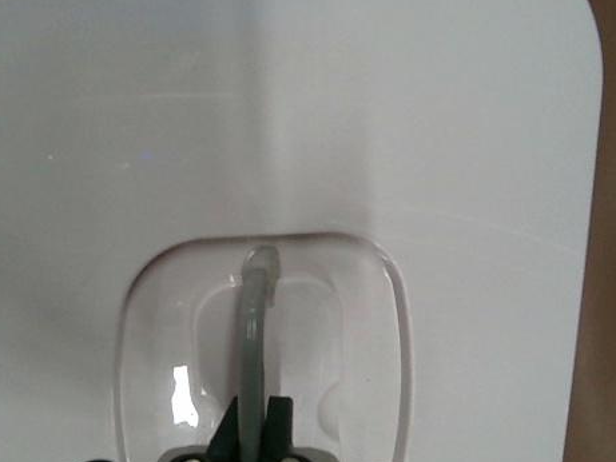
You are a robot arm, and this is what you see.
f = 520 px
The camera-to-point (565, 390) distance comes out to 18.4cm.
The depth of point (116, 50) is 13.4cm.
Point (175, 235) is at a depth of 14.6cm.
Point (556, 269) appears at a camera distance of 17.8cm.
